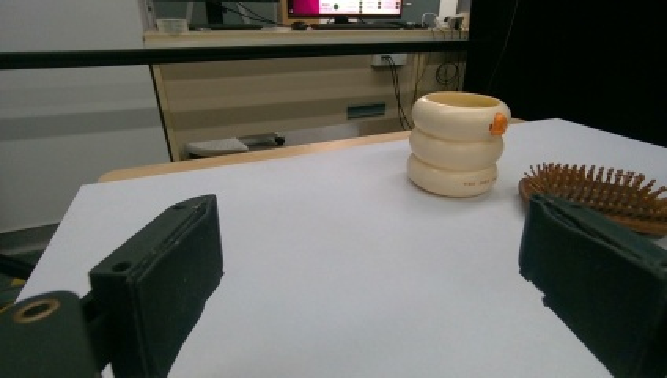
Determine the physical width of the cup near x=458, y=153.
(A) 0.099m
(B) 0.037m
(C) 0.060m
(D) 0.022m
A
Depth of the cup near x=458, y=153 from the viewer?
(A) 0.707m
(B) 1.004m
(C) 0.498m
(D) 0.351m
D
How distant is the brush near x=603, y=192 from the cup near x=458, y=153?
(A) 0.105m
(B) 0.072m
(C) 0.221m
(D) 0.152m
D
